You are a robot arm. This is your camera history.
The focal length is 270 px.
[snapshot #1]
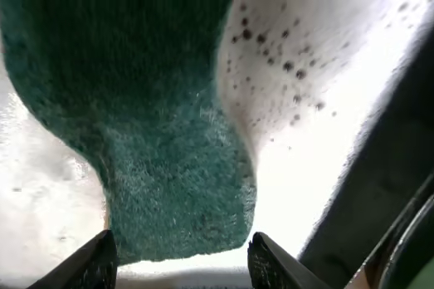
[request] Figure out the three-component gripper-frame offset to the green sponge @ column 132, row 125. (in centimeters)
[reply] Using the gripper's own axes, the move from the fingertips to the green sponge @ column 132, row 125 is 1.7 cm left, 3.8 cm up and 1.9 cm forward.
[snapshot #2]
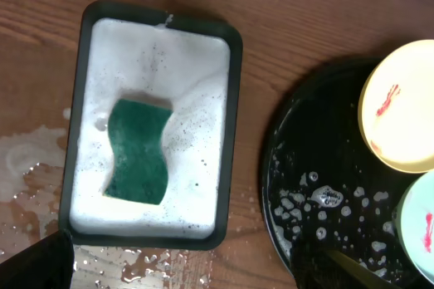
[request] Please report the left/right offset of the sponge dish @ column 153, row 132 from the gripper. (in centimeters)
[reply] Seen from the wrist camera, the sponge dish @ column 153, row 132 is offset from the fingertips by 3.4 cm left.
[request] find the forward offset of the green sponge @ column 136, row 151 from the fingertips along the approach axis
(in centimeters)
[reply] In the gripper's forward direction, the gap from the tips to the green sponge @ column 136, row 151 measures 20.4 cm.
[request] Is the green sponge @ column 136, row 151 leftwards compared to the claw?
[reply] Yep
